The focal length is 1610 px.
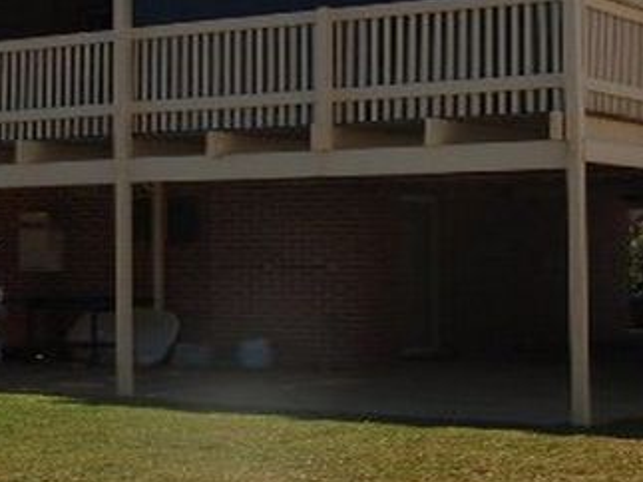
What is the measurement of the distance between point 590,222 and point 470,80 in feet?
30.3

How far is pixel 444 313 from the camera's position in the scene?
748 inches

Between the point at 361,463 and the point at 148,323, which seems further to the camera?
the point at 148,323

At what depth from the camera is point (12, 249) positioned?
19.0 m

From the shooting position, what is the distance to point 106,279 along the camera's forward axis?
1830 centimetres

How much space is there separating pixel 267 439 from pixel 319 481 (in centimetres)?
194

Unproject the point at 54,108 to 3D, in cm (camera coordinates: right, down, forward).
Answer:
(-252, -125, 1505)

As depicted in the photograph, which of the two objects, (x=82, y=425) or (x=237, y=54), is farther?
(x=237, y=54)

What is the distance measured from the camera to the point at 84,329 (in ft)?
59.3

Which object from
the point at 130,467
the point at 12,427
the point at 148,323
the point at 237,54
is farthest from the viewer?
the point at 148,323

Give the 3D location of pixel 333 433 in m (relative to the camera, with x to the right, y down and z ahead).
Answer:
(0.08, 1.36, 11.46)

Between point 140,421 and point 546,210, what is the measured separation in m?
10.0

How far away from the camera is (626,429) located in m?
11.9

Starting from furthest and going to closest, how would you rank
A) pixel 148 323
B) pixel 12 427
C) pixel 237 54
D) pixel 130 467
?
pixel 148 323 → pixel 237 54 → pixel 12 427 → pixel 130 467

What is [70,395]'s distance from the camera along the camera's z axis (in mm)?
14283

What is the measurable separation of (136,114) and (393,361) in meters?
4.56

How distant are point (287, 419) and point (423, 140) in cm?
271

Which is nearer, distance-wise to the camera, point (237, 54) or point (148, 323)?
point (237, 54)

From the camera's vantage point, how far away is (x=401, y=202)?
58.4 ft

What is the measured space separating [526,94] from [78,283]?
7448 mm

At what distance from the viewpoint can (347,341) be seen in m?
16.9

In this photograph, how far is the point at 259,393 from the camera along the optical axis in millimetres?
14426

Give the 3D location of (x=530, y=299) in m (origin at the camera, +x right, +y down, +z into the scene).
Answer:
(2.68, 0.75, 20.85)
